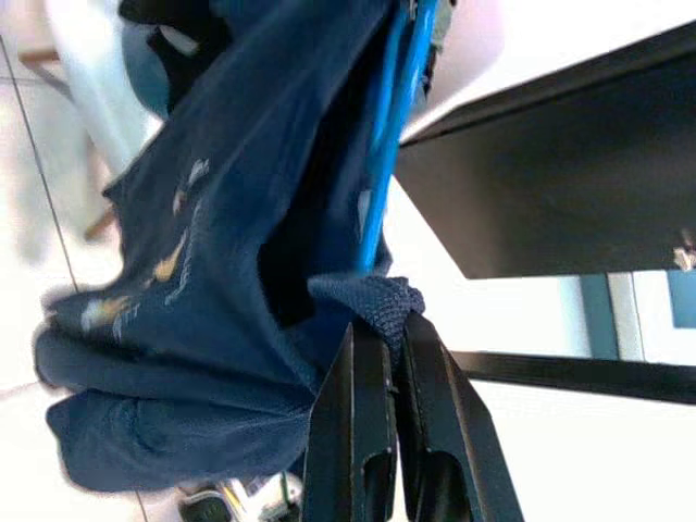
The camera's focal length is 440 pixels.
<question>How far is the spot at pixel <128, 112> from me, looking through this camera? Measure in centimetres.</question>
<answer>56.6 centimetres</answer>
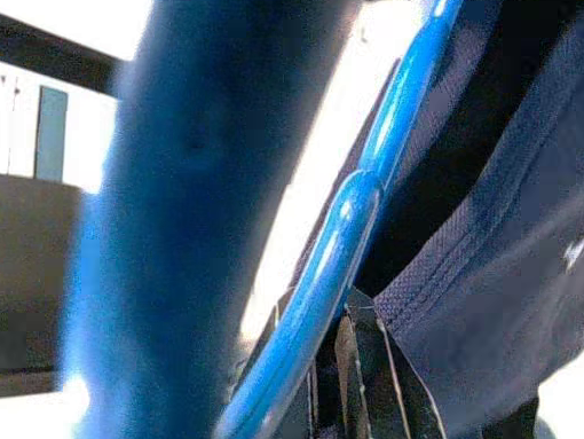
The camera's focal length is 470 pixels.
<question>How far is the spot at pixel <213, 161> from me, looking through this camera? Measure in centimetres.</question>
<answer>6.3 centimetres</answer>
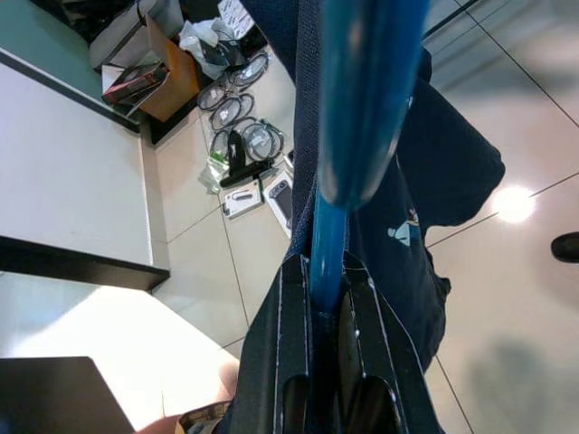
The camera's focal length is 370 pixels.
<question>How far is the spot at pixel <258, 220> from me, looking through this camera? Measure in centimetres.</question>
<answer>115.7 centimetres</answer>
